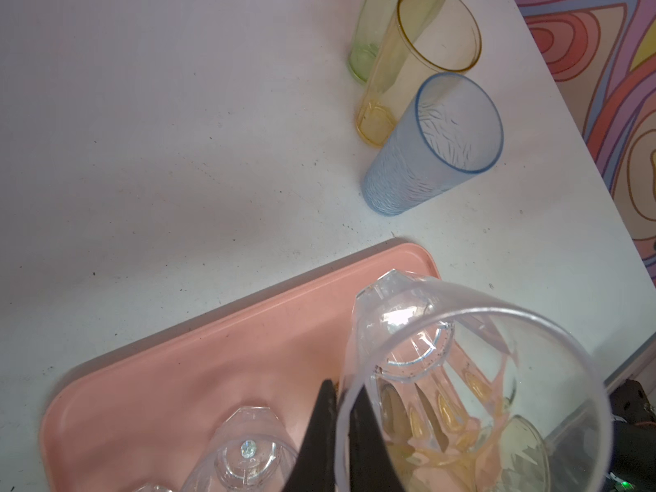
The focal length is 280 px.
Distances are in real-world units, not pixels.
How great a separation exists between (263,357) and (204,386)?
54mm

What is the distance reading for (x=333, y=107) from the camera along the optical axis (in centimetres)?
34.8

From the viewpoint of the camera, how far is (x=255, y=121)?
0.320m

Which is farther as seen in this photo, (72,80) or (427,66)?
(72,80)

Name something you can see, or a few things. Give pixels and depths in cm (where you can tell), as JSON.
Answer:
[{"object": "tall pale blue glass", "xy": [435, 145]}, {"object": "pink tray", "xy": [199, 362], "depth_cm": 26.1}, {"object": "short clear glass", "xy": [473, 382]}]

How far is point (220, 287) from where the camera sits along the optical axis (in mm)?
279

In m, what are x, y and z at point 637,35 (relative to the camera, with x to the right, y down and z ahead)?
(0.486, -0.310, 0.404)

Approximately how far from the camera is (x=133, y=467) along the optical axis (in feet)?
0.775

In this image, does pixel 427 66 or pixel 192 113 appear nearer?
pixel 427 66

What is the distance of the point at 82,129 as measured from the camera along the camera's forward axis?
0.276 m

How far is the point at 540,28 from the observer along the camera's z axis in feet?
1.697

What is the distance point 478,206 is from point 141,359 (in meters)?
0.420

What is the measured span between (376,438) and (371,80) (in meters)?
0.299

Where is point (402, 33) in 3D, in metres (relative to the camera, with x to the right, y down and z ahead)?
(0.059, -0.158, 0.213)

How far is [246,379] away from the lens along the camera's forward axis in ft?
0.876

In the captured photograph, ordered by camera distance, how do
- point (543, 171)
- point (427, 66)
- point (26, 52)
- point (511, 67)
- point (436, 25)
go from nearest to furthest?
point (427, 66)
point (436, 25)
point (26, 52)
point (543, 171)
point (511, 67)

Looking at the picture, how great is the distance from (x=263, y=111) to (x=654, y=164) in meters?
0.630

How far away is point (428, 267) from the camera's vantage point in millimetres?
334
